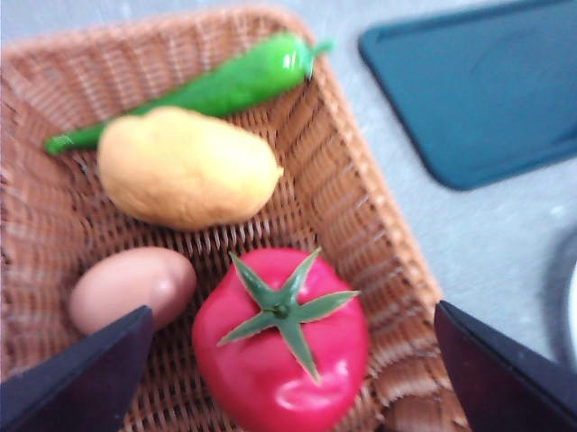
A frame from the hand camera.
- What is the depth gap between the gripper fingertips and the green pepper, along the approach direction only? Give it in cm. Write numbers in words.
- fifteen centimetres
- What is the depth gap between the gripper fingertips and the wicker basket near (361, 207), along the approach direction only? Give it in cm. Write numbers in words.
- ten centimetres
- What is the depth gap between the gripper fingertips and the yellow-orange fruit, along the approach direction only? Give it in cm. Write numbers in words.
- nine centimetres
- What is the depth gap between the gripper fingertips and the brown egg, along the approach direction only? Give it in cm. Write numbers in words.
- seven centimetres
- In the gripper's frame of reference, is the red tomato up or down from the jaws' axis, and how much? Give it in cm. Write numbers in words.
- down three centimetres
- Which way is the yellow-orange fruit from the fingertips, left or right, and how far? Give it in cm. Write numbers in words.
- left six centimetres
